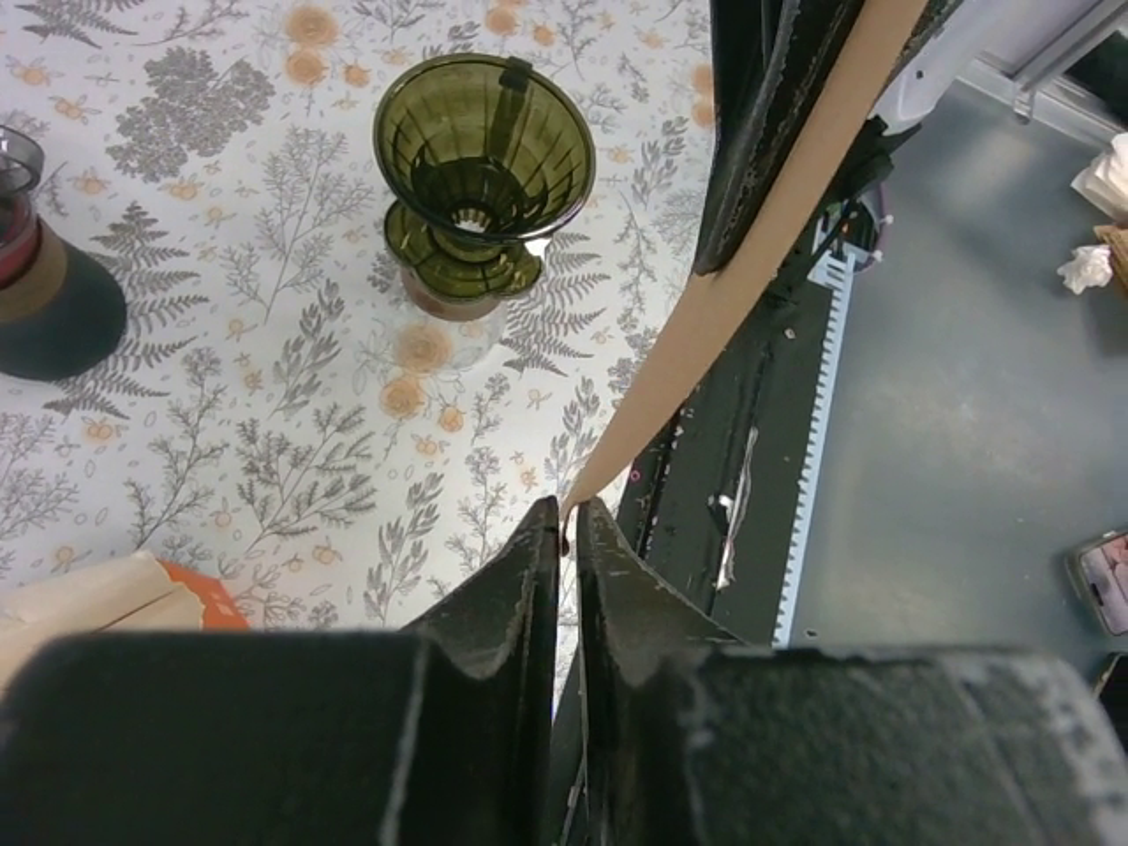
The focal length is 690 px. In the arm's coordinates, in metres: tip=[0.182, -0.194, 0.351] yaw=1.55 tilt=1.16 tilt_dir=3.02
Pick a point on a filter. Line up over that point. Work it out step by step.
Filter: at (774, 228)
Spot straight below the gripper: (459, 594)
Gap right in the picture ≈ 0.029 m
Gap up in the picture ≈ 0.046 m
Picture right, in the arm's axes = (cos(yaw), sin(yaw)) = (cos(1.55), sin(1.55)) = (0.021, 1.000)
Picture up, in the arm's axes = (-sin(yaw), cos(yaw)) = (-1.000, 0.021)
Move = gap right × picture right + gap up × picture up = 0.029 × (0.021, 1.000) + 0.046 × (-1.000, 0.021) = (-0.045, 0.030) m
Target = tip + move = (0.182, -0.194) + (-0.045, 0.030) = (0.137, -0.164) m
Distance to move = √((-0.045)² + 0.030²) = 0.054 m
Lined up to begin with (within 0.02 m)? 0.054 ≥ 0.02, so no
